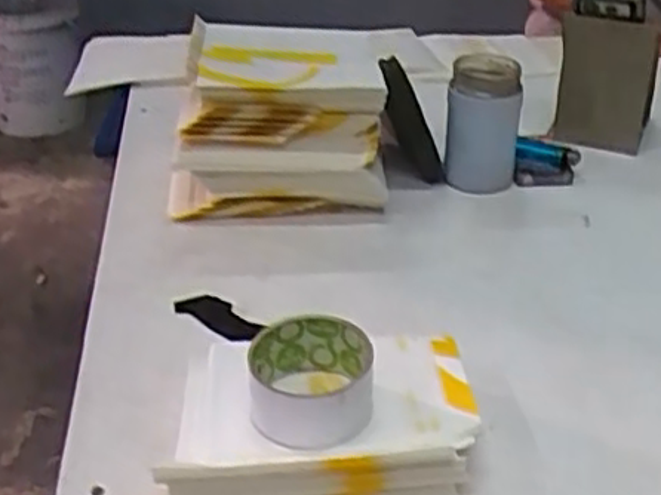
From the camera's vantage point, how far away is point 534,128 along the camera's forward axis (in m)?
1.27

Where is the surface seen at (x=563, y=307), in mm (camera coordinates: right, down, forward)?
(202, 52, 773)

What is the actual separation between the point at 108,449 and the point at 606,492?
0.35 meters

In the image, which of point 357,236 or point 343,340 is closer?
point 343,340

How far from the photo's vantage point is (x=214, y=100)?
0.93m

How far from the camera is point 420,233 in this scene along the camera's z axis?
0.94 metres

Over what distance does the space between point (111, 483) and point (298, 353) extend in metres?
0.15

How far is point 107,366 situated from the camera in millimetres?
744

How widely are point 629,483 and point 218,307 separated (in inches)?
14.77

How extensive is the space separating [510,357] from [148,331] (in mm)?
313

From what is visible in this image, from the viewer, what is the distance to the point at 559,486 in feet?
1.99

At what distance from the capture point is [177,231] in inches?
37.80

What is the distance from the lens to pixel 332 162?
92.9 cm

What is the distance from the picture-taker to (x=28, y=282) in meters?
2.40

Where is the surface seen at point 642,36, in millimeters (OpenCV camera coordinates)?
(375, -254, 1061)

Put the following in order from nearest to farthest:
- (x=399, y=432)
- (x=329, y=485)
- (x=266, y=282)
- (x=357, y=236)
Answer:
1. (x=329, y=485)
2. (x=399, y=432)
3. (x=266, y=282)
4. (x=357, y=236)

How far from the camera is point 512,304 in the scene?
0.78 metres

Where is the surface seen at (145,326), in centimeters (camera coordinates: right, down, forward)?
(-16.3, 7.0, 79.7)

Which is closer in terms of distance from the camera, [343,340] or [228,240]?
[343,340]

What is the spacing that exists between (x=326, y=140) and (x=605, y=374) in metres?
0.38

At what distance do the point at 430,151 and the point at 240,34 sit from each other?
27.6cm

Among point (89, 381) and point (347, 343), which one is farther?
point (89, 381)

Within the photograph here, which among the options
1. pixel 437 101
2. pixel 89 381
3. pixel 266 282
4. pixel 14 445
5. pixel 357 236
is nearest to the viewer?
pixel 89 381
